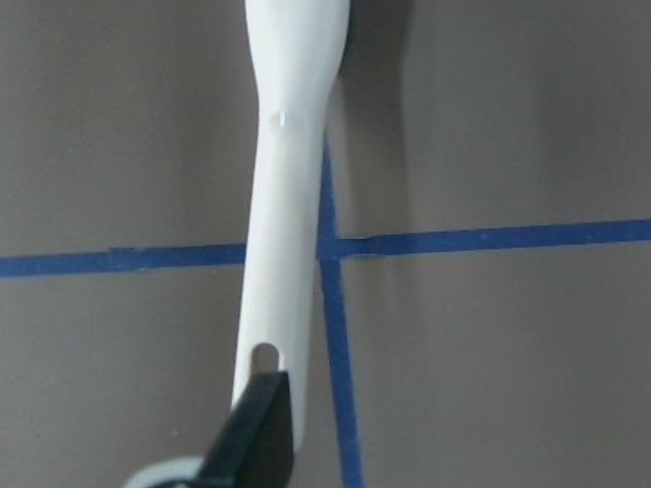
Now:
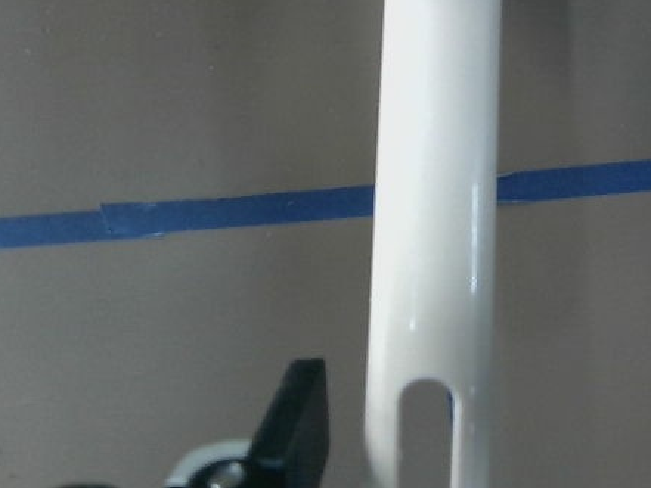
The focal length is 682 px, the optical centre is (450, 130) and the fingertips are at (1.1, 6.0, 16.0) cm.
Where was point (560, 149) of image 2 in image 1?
[400, 222]
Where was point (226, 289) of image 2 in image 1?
[185, 307]
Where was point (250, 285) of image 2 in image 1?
[200, 305]
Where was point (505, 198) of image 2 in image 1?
[365, 252]
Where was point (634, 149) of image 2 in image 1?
[448, 223]
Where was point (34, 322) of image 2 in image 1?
[61, 325]
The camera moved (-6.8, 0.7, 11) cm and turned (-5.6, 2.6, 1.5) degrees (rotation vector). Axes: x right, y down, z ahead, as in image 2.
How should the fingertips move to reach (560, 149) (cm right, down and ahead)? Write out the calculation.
Match in image 1: (400, 222)
Lens distortion: small
Without the rotation = (400, 222) rotated by (5.6, -2.6, -1.5) degrees = (371, 157)
Disparity in x = 371 - 560 = -189 px
Pixels from centre = 371 - 450 = -79 px
Depth = (focal length · move right - pixels from centre · move ahead) / disparity = (682 · (-6.8) - (-79) · 11) / (-189) = (-4637.6 - (-869)) / (-189) = -3768.6 / (-189) = 19.9 cm
Right of the camera = (x - centre x) · depth / focal length = (560 - 450) · 19.9 / 682 = 3.2 cm
Down from the camera = (y - centre y) · depth / focal length = (149 - 130) · 19.9 / 682 = 0.6 cm
From the fingertips = (right, down, depth) - fingertips = (3.2, 0.6, 19.9) - (1.1, 6.0, 16.0) = (2.1, -5.4, 3.9) cm
Would closing now pinch that exact spot? no
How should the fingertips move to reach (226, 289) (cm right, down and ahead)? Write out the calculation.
Match in image 1: (185, 307)
Lens distortion: small
Without the rotation = (185, 307) rotated by (5.6, -2.6, -1.5) degrees = (159, 247)
Disparity in x = 159 - 226 = -67 px
Pixels from centre = 159 - 450 = -291 px
Depth = (focal length · move right - pixels from centre · move ahead) / disparity = (682 · (-6.8) - (-291) · 11) / (-67) = (-4637.6 - (-3201)) / (-67) = -1436.6 / (-67) = 21.4 cm
Right of the camera = (x - centre x) · depth / focal length = (226 - 450) · 21.4 / 682 = -7.0 cm
Down from the camera = (y - centre y) · depth / focal length = (289 - 130) · 21.4 / 682 = 5.0 cm
From the fingertips = (right, down, depth) - fingertips = (-7.0, 5.0, 21.4) - (1.1, 6.0, 16.0) = (-8.1, -1.0, 5.4) cm
Would closing now pinch that exact spot? no
